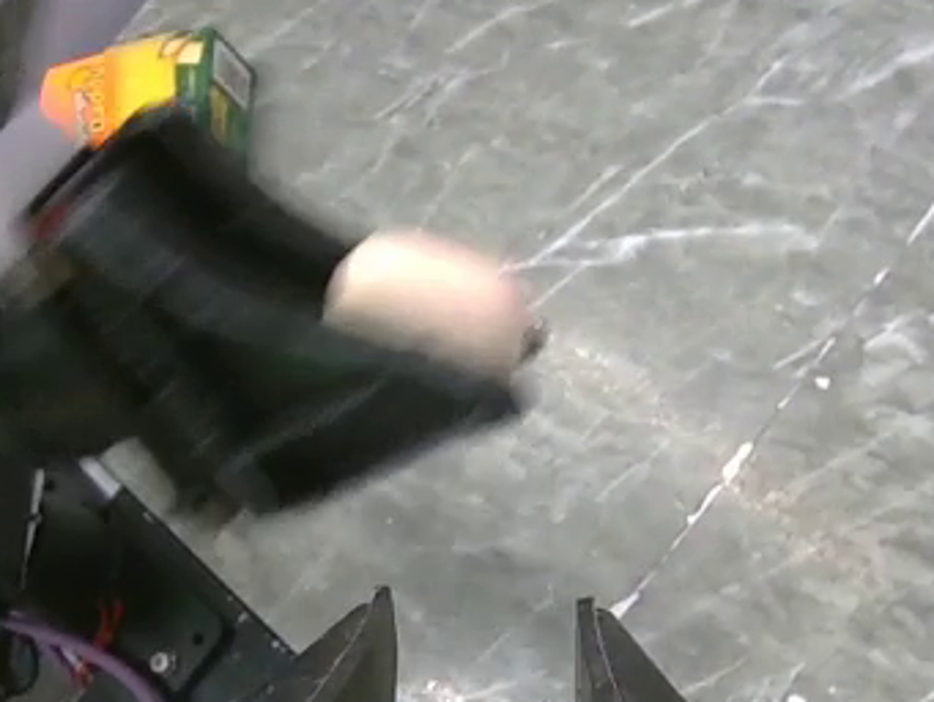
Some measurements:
**Question:** What's the remaining forward stroke to the white pod (m)? Answer in JSON.
**Answer:** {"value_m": 0.144}

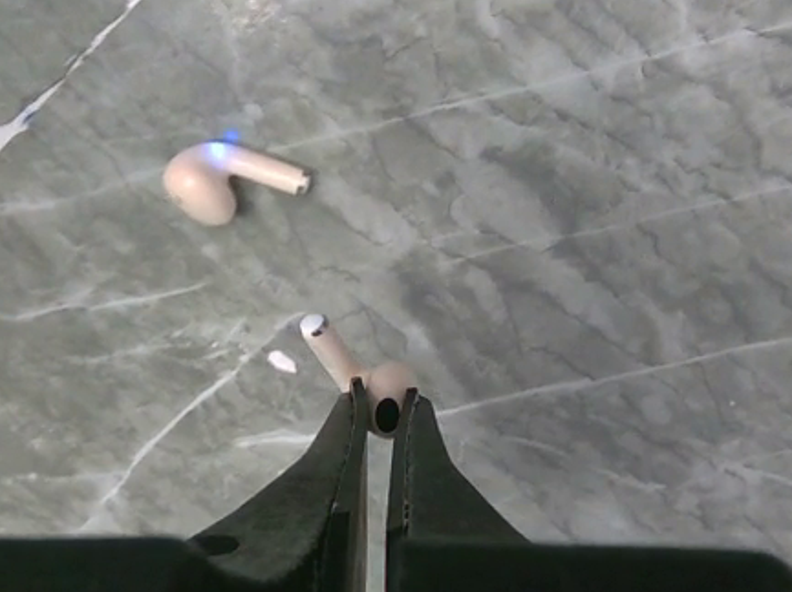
**Question:** What's the remaining forward stroke to the earbud at (198, 178) (m)? Answer in JSON.
**Answer:** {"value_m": 0.044}

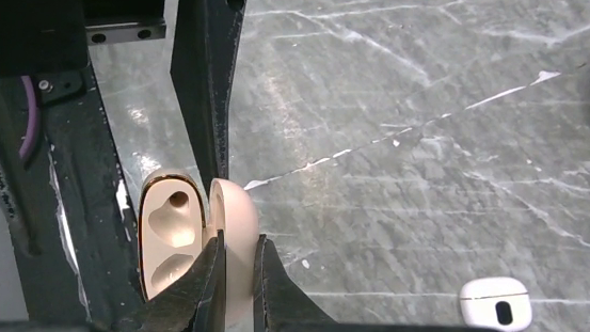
**Question:** What's the remaining forward stroke to the cream charging case at (496, 303) (m)? Answer in JSON.
**Answer:** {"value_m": 0.069}

